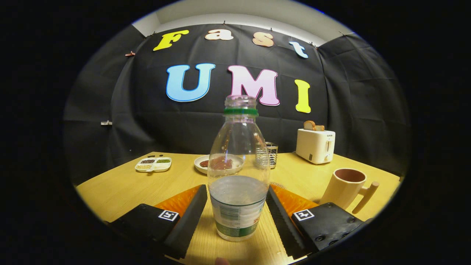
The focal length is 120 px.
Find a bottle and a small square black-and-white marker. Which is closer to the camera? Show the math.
Bottle: pixel (239, 158), depth: about 10.4 cm
Small square black-and-white marker: pixel (169, 215), depth: about 6.2 cm
Compare the depths: 6.2 < 10.4
Closer: small square black-and-white marker
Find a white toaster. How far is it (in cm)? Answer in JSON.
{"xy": [316, 141], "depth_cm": 44.4}
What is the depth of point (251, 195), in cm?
10.4
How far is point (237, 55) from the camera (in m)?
0.638
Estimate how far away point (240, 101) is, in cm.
10.9
